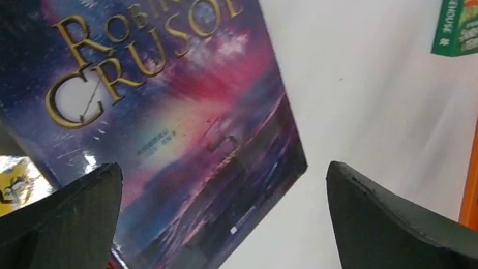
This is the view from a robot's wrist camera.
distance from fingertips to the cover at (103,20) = 8.8 cm
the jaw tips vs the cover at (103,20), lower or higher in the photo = lower
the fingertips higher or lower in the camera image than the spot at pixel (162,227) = higher
